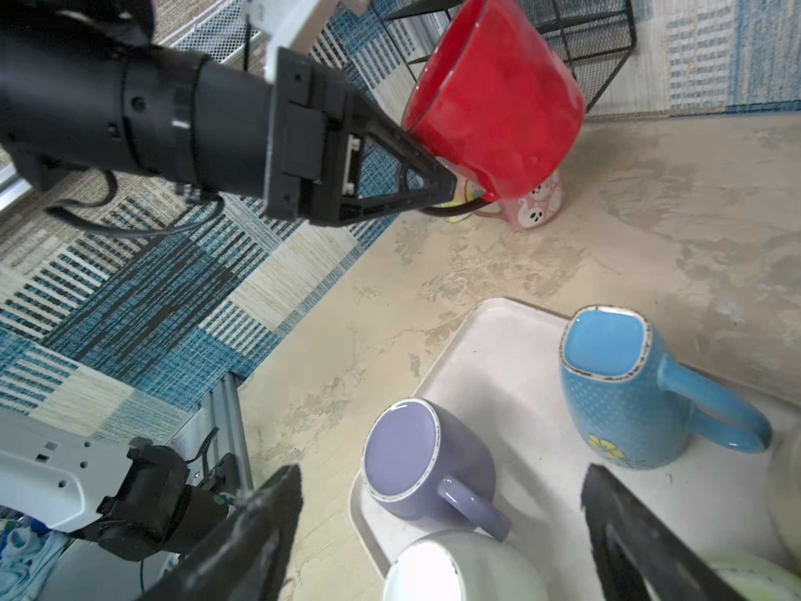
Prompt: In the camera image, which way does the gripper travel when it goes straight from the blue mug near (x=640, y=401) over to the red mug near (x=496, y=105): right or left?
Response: left

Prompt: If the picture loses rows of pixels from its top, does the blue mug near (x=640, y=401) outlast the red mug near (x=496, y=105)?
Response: yes

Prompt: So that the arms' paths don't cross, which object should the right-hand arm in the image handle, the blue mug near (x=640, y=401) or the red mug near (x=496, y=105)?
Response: the blue mug

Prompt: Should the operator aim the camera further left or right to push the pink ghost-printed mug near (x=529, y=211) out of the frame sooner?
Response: left

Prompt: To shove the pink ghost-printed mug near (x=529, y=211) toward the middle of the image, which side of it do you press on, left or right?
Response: right

